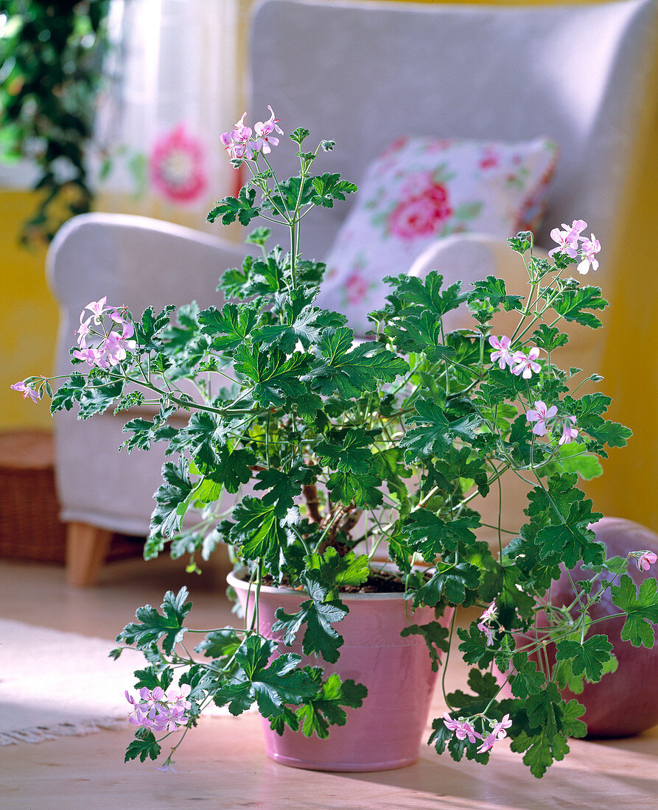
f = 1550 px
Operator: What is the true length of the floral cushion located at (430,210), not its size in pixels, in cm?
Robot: ~44 cm
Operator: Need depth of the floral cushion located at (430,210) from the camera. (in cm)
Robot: ~240 cm
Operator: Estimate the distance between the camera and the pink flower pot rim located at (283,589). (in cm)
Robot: ~155 cm
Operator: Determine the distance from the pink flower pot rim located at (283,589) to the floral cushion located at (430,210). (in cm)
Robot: ~100 cm
